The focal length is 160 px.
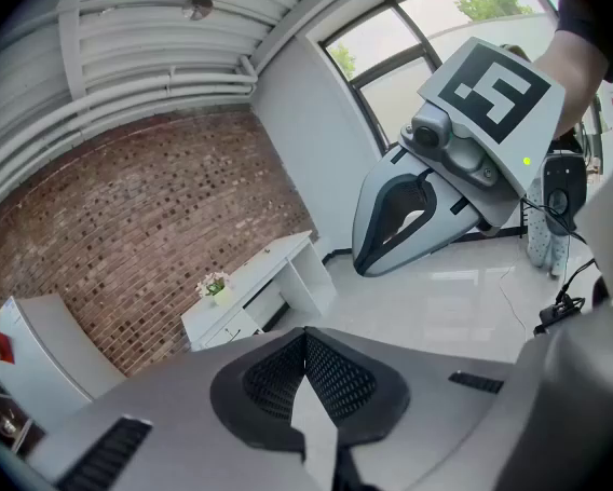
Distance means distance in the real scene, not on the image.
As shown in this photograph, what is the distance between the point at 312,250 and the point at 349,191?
913mm

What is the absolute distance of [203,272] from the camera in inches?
53.25

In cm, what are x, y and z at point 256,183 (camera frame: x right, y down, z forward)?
(-60.5, -74.3, 185.1)

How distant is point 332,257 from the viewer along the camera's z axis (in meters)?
2.547

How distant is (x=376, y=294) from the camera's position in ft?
4.771

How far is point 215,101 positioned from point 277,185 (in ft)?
4.561

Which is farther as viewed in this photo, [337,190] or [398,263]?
[337,190]

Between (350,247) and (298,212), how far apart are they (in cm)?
91.2

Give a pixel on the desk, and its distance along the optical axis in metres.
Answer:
(253, 284), 1.057 metres

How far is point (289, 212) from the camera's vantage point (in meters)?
2.170

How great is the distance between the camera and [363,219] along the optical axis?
14.0 centimetres

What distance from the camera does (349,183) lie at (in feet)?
6.095

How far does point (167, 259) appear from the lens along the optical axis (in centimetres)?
114.5

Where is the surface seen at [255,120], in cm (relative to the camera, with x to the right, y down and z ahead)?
(-72.2, -177.2, 191.2)

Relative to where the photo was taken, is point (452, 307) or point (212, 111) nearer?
point (452, 307)

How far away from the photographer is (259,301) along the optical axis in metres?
1.620

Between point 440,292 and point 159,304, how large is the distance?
7.544 ft

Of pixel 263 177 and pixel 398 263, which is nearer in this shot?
pixel 398 263
